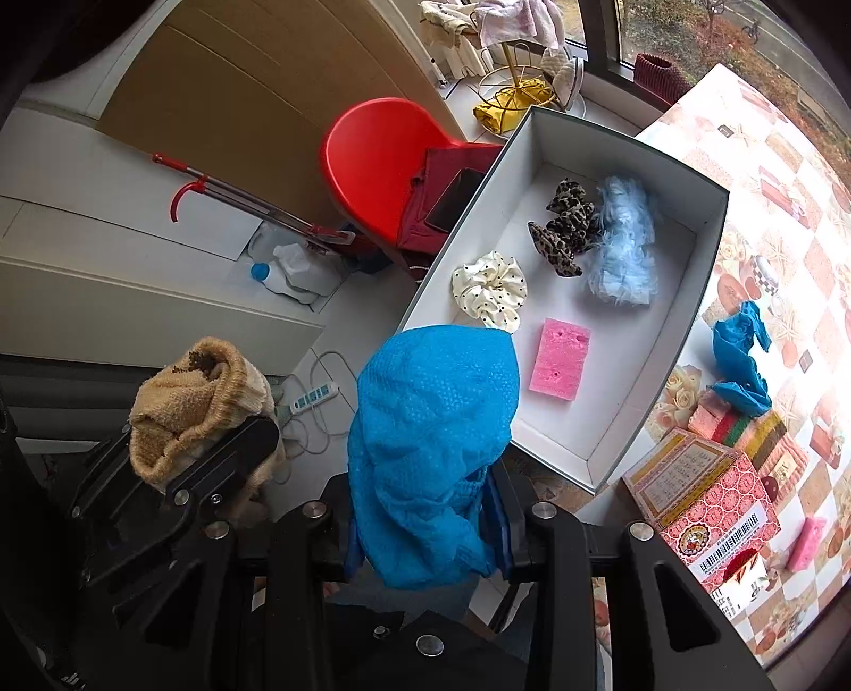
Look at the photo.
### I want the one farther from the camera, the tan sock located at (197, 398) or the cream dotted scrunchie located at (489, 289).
The cream dotted scrunchie.

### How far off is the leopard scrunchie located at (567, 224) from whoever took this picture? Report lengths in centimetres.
26 cm.

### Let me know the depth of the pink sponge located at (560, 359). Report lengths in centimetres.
29 cm.

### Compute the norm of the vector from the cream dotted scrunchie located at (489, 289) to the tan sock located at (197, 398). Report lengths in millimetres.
267 mm.

